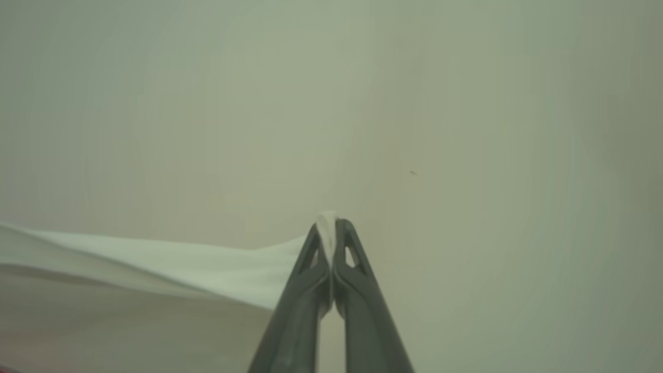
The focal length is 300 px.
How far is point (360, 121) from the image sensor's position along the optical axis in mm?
385

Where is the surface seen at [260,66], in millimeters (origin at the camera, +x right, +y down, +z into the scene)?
(-88, -149, 399)

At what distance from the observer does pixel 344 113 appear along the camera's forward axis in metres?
0.386

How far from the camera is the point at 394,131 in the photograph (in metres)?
0.378

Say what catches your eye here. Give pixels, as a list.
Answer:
- white sleeve (135, 297)

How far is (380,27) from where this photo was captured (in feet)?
1.317

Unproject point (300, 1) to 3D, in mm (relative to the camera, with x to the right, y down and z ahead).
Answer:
(-38, -230, 404)

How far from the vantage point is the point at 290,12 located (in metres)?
0.405

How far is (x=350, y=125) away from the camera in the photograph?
1.260ft

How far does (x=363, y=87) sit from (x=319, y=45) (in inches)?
3.00

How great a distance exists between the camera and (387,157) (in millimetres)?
373

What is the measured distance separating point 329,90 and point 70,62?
0.315 m

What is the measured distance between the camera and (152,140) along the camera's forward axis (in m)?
0.386

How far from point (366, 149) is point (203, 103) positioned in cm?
20.8

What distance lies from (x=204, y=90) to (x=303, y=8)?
160mm
